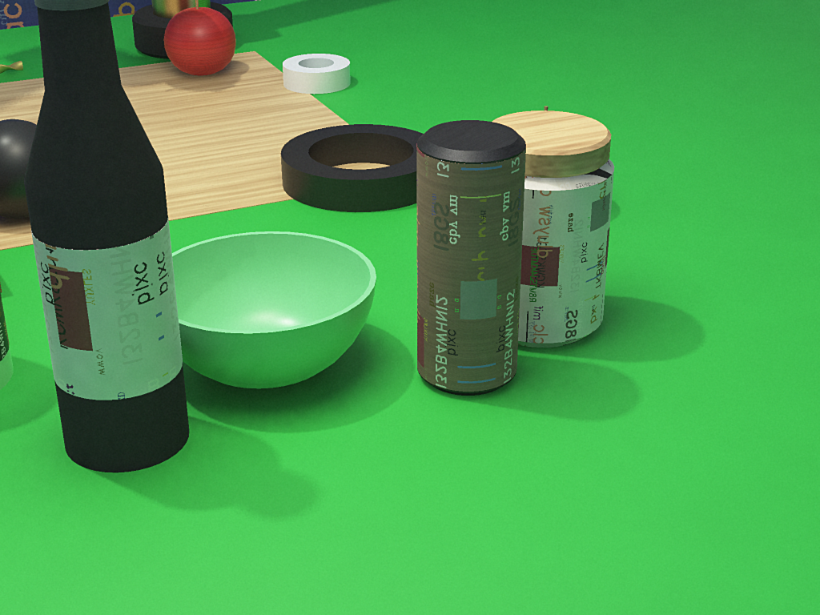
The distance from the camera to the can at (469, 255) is 0.609 m.
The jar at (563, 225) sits 0.656 m from the camera.
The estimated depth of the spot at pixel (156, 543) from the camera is 0.542 m.
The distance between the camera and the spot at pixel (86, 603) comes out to 0.508 m.
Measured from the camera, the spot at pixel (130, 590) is 0.515 m away.
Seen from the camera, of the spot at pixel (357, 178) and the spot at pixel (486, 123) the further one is the spot at pixel (357, 178).
